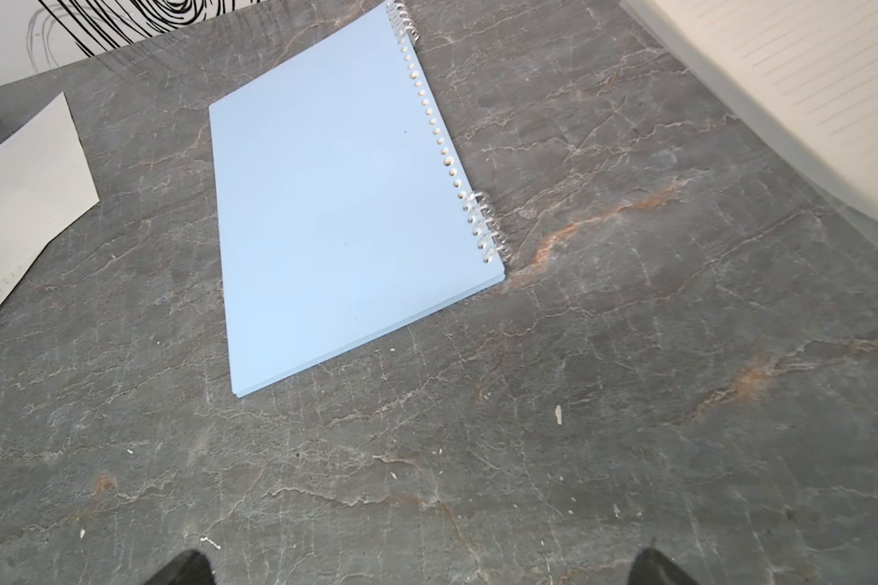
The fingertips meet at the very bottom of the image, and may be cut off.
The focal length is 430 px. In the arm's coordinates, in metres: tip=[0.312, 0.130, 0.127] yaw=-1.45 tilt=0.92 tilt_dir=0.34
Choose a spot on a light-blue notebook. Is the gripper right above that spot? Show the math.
Light-blue notebook: at (359, 239)
Spot straight below the gripper: (492, 552)
Gap right in the picture ~ -0.078 m
Gap up in the picture ~ 0.175 m
Picture right, in the arm's axes = (cos(yaw), sin(yaw)) = (cos(-1.45), sin(-1.45)) = (0.121, -0.993)
Picture up, in the arm's axes = (-sin(yaw), cos(yaw)) = (0.993, 0.121)
Move = gap right * picture right + gap up * picture up = -0.078 * (0.121, -0.993) + 0.175 * (0.993, 0.121) = (0.164, 0.099) m
New position = tip + move = (0.312, 0.130) + (0.164, 0.099) = (0.476, 0.229) m
Length of the move = sqrt(0.164**2 + 0.099**2) = 0.192 m
Lined up (within 0.02 m)? 0.192 >= 0.02, so no
